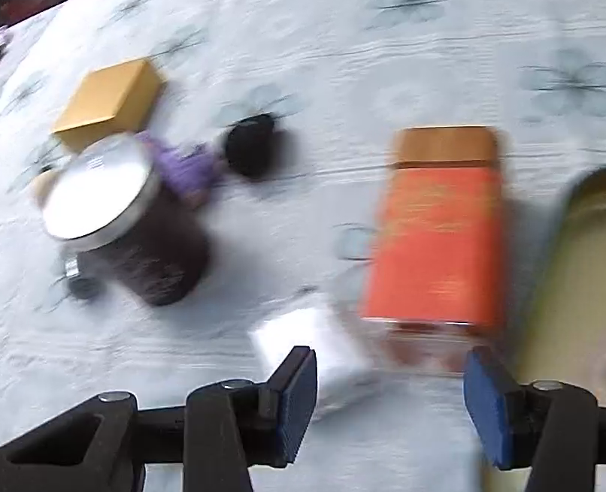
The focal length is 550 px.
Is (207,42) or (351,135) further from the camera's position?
(207,42)

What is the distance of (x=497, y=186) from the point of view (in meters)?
0.262

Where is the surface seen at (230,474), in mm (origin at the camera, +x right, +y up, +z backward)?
(-11, -31, -71)

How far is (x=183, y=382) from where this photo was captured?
13.19 inches

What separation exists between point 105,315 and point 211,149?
0.144 metres

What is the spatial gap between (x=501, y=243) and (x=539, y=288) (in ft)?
0.113

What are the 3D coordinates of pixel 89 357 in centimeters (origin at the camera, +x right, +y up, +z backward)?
(-15.3, -7.8, -37.4)

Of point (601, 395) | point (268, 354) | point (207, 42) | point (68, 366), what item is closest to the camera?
point (601, 395)

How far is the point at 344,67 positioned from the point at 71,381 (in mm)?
322

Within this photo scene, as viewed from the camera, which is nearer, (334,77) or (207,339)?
(207,339)

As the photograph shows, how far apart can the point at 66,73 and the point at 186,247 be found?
0.410 m

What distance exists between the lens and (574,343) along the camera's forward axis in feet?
0.855

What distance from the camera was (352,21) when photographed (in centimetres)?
47.7

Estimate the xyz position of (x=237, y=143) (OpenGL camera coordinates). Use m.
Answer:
(-0.047, 0.071, -0.386)

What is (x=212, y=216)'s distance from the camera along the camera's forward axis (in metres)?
0.402

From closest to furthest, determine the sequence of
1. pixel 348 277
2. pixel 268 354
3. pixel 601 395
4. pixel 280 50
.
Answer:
1. pixel 601 395
2. pixel 268 354
3. pixel 348 277
4. pixel 280 50

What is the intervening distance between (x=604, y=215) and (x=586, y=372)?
0.104 metres

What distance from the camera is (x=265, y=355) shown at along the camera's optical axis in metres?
0.297

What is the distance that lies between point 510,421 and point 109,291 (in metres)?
0.355

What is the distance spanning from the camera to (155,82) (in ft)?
1.669

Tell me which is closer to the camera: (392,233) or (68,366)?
(392,233)

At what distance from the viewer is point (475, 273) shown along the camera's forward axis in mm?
238

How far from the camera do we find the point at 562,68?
365 mm
